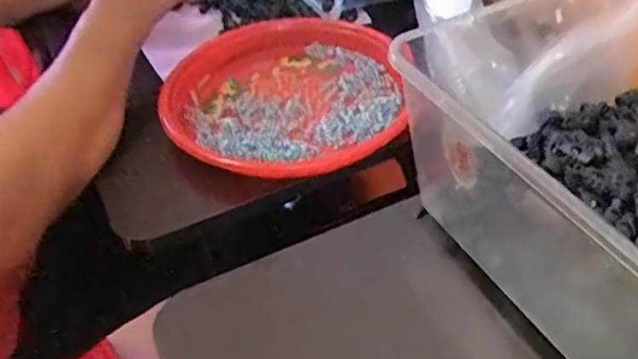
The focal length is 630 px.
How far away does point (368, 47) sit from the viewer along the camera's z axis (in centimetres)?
73.3

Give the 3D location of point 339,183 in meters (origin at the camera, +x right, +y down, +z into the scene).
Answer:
(0.018, 0.003, 0.560)

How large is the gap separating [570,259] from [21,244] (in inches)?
15.72

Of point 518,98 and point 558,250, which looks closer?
point 558,250

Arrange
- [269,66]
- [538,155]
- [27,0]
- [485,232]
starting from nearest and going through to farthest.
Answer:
1. [485,232]
2. [538,155]
3. [269,66]
4. [27,0]

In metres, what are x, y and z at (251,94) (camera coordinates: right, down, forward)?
(-0.068, -0.086, 0.631)

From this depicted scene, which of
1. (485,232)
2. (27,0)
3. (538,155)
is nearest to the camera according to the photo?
(485,232)

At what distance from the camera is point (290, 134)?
57.7cm

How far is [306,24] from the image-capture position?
698 mm

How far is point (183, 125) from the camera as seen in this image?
0.607 meters

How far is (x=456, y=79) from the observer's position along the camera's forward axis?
0.552 m

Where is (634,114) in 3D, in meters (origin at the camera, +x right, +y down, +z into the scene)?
(0.260, -0.054, 0.509)

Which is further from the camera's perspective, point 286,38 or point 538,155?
point 286,38

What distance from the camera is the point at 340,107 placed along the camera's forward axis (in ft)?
1.955

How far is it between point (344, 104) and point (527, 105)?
0.566ft

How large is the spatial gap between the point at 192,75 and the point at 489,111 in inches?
12.10

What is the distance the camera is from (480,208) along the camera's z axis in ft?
1.432

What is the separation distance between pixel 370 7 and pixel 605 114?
0.346 metres

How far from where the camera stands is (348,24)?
0.717 meters

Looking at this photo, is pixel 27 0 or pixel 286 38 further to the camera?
pixel 27 0

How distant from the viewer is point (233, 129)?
579 mm

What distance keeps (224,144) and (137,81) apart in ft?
0.795

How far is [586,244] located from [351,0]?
0.442 metres
